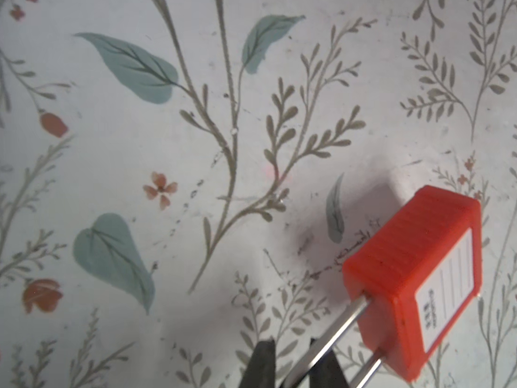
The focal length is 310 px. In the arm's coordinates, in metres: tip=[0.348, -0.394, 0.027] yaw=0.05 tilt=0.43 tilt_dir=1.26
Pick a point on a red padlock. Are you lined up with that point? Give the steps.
Red padlock: at (414, 270)
Where the gripper would land: (278, 315)
Error right in the image ≈ 0.033 m
Error up in the image ≈ 0.027 m
Image right, in the arm's axes = (cos(yaw), sin(yaw)) = (cos(0.05), sin(0.05)) = (0.999, 0.050)
Image up, in the arm's axes = (-sin(yaw), cos(yaw)) = (-0.050, 0.999)
Move = error right × image right + error up × image up = 0.033 × (0.999, 0.050) + 0.027 × (-0.050, 0.999) = (0.032, 0.029) m
Goal = tip + move = (0.348, -0.394) + (0.032, 0.029) = (0.380, -0.365) m
Distance to move = √(0.032² + 0.029²) = 0.043 m
Lined up (within 0.02 m)? 0.043 ≥ 0.02, so no
